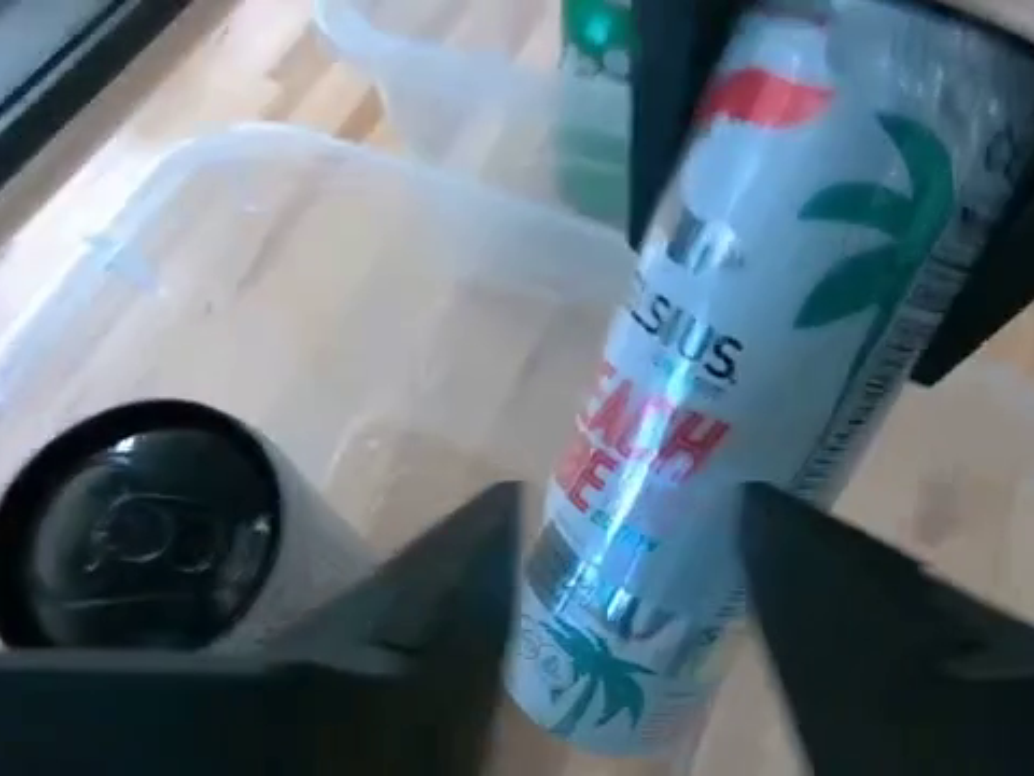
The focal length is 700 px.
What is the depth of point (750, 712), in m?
0.27
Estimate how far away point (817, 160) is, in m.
0.10
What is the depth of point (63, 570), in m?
0.13
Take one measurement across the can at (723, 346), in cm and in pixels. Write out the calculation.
Actual span ≈ 4.9 cm
Opposite edges: (632, 291), (869, 435)
Span in pixels = √((869 - 632)² + (435 - 291)²) = 277 px
